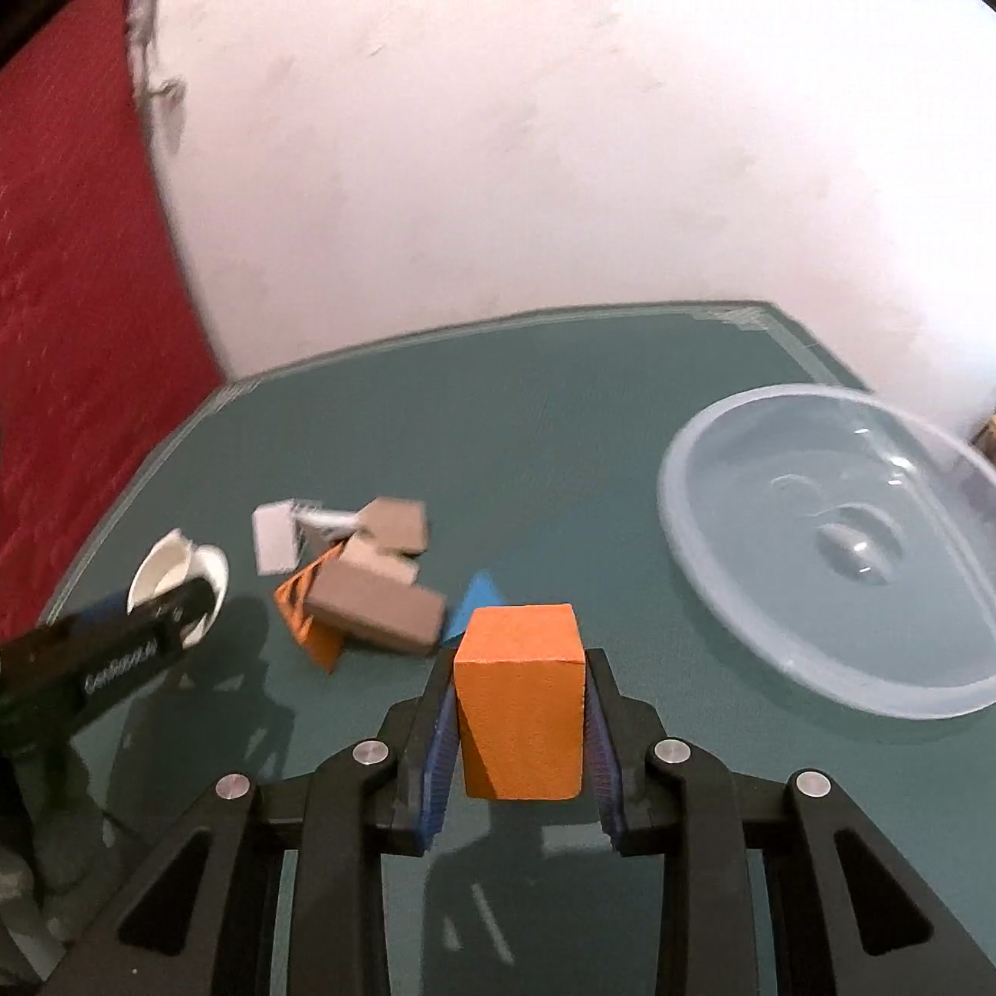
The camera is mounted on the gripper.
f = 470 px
The orange block seen at [520, 713] measures 1.1 in across.
Looking through the camera, the orange block seen at [520, 713] is about 3.9 in away.
